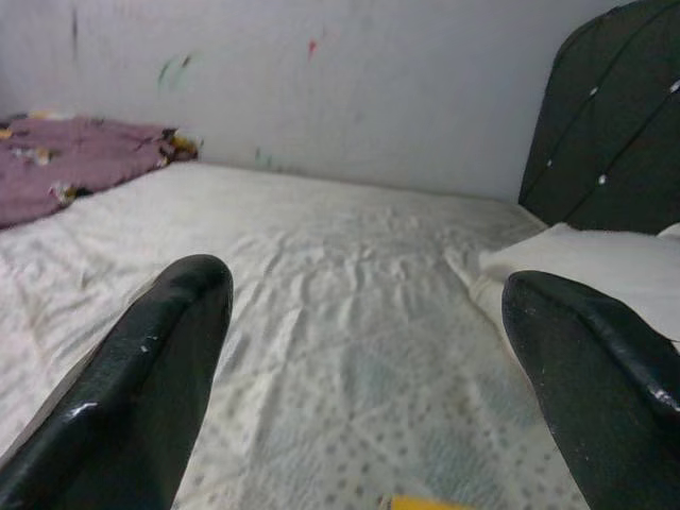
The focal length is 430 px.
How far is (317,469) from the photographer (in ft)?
1.114

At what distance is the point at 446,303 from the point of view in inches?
25.72

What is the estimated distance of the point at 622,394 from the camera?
63 millimetres

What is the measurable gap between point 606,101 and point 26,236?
1.157 m

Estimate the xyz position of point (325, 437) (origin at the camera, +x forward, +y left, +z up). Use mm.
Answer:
(372, 13, -158)

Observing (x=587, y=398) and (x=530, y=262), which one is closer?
(x=587, y=398)

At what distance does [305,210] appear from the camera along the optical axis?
3.328ft

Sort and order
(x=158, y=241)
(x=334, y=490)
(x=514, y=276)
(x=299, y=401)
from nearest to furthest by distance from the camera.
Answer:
(x=514, y=276) → (x=334, y=490) → (x=299, y=401) → (x=158, y=241)

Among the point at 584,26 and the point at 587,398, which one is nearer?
the point at 587,398

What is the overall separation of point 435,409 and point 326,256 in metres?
0.389

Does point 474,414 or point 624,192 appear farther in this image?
point 624,192

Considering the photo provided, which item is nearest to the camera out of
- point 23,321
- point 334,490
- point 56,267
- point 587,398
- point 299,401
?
point 587,398

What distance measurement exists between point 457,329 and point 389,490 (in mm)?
292

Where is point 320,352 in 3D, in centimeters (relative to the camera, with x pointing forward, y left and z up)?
(49.1, 2.3, -11.2)

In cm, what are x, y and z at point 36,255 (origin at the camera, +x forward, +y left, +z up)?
(63.7, 44.8, -0.2)

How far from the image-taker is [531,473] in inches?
14.39

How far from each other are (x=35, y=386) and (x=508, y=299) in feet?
1.433

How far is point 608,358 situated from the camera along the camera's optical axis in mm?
66

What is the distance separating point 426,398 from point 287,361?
0.494 ft

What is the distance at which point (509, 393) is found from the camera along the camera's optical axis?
0.464 metres

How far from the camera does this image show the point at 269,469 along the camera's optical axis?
1.095ft

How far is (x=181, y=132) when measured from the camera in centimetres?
139.1

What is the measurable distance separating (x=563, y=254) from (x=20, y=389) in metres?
0.572
